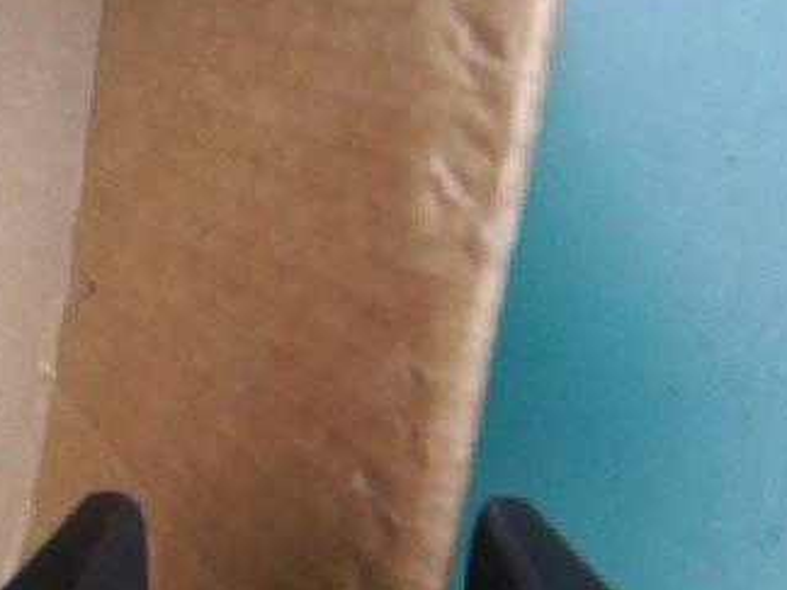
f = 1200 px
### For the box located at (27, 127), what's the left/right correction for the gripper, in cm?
5.0 cm to the left, approximately.

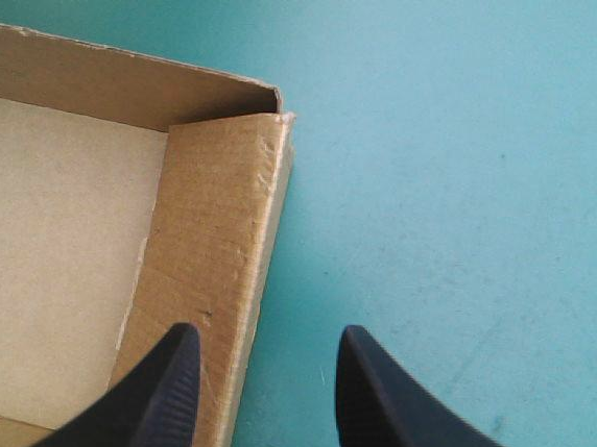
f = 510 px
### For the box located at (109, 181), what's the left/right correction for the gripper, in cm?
9.0 cm to the left, approximately.

